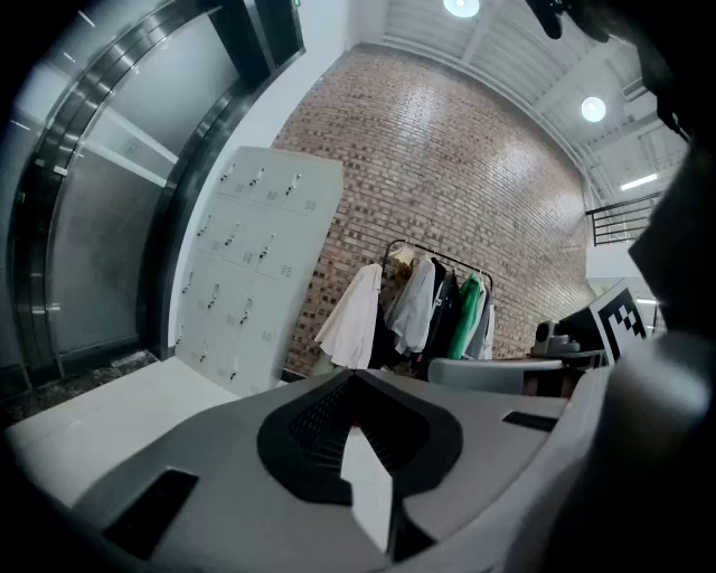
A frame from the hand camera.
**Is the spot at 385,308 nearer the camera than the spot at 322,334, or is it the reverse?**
the spot at 322,334

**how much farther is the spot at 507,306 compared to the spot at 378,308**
about 0.34 m

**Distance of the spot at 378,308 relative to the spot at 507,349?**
about 1.86 m

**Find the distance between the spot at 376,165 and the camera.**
about 1.49 m

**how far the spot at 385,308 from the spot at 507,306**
about 1.54 m

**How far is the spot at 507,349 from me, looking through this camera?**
about 1.59 m

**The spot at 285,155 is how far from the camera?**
about 1.01 m

